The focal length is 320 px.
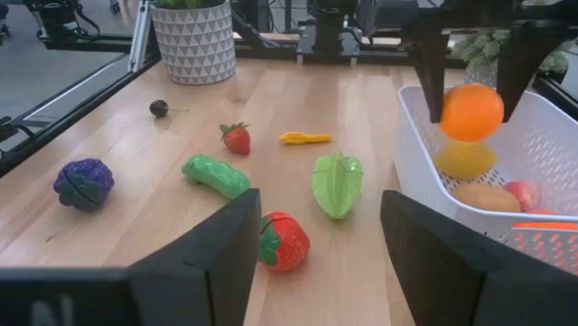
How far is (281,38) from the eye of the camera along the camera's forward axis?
71.9 centimetres

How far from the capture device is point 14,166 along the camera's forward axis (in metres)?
0.380

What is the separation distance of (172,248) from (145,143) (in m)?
0.389

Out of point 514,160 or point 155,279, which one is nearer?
point 155,279

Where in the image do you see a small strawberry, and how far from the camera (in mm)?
[236,138], 387 mm

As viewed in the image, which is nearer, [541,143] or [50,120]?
[541,143]

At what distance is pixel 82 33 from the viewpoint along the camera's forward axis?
0.731 m

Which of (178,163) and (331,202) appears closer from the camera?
(331,202)

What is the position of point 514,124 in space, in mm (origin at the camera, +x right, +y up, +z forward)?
(252, 43, 358)

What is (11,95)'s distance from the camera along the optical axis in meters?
2.447

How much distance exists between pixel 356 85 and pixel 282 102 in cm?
14.3

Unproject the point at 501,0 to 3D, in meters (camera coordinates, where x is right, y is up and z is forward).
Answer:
(0.161, 0.123, 0.240)

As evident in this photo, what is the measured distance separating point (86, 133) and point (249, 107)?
22.9 cm

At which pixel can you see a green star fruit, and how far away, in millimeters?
(338,183), 304 millimeters

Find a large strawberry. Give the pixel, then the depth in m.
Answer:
[282, 241], 0.246 m

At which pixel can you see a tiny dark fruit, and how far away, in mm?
[158, 108], 463 mm

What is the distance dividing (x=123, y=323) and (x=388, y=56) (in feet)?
2.229

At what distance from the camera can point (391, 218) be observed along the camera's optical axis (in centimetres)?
10.0

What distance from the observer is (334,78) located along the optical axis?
1.921 ft

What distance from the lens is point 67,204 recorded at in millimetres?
304

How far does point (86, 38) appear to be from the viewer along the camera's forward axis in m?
0.725
